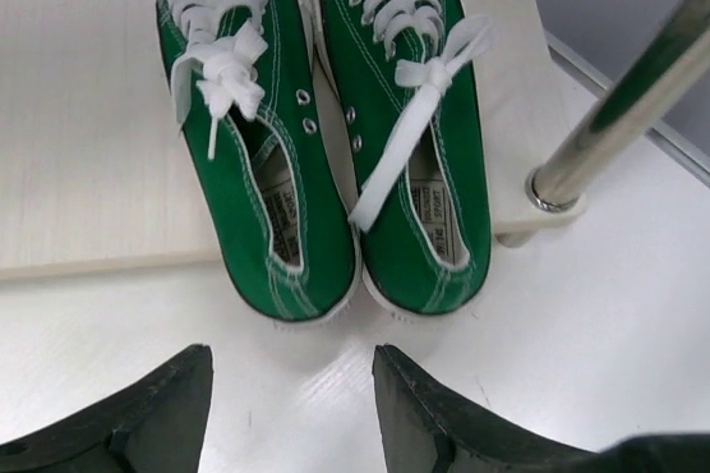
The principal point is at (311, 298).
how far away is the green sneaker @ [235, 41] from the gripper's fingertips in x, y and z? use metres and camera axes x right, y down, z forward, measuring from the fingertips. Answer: (-0.025, -0.122, 0.055)
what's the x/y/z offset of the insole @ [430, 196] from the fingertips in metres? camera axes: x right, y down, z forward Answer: (0.060, -0.062, 0.075)
